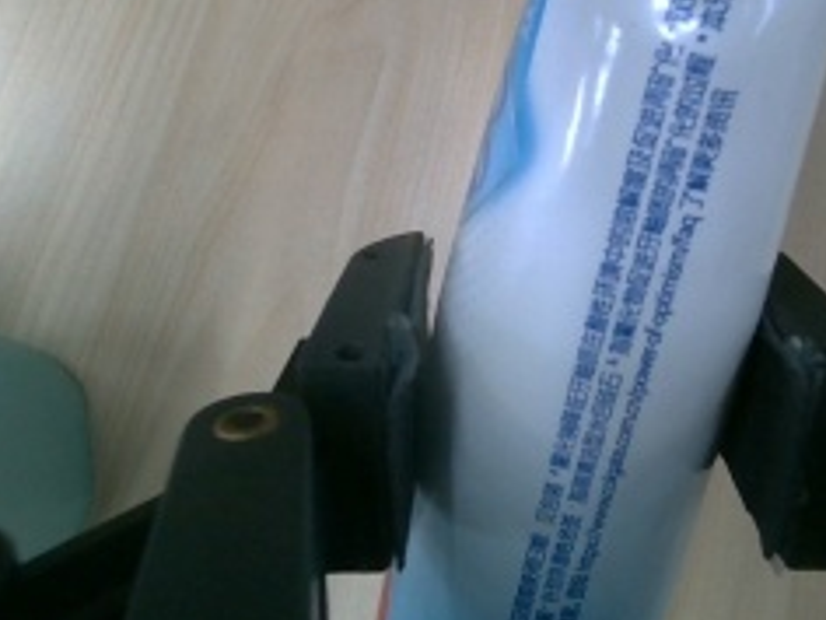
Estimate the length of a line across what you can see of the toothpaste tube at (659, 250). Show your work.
True size ≈ 3.1 cm
Opposite edges: (469, 196), (765, 280)
Apparent size = sqrt((765 - 469)^2 + (280 - 196)^2) = 308 px
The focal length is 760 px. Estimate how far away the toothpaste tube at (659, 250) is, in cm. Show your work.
Distance = focal length * true size / apparent size = 760 * 3.1 / 308 = 7.6 cm
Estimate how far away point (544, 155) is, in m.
0.074
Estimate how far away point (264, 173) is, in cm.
21.1
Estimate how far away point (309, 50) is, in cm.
21.9
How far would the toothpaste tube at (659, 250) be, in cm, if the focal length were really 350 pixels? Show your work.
Distance = focal length * true size / apparent size = 350 * 3.1 / 308 = 3.5 cm
